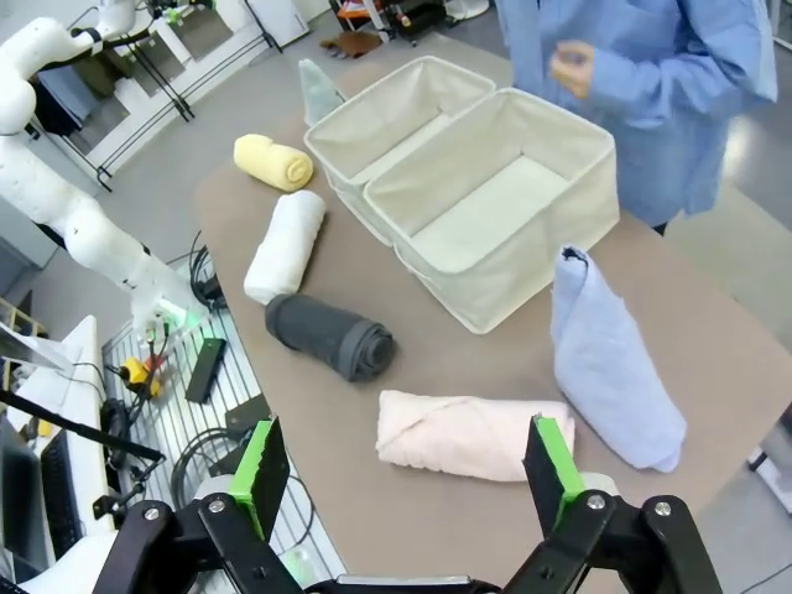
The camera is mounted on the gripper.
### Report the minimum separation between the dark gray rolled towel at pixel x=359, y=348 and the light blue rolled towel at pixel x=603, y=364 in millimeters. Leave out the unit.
209

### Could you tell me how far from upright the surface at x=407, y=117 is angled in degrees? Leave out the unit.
4

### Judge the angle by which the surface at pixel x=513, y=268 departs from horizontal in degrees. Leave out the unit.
89

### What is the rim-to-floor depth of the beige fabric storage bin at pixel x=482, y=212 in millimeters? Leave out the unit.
141

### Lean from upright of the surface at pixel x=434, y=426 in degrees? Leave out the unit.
76

